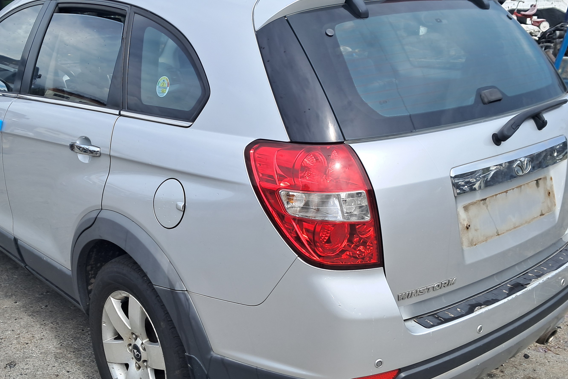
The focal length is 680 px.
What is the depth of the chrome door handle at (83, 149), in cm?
230.5
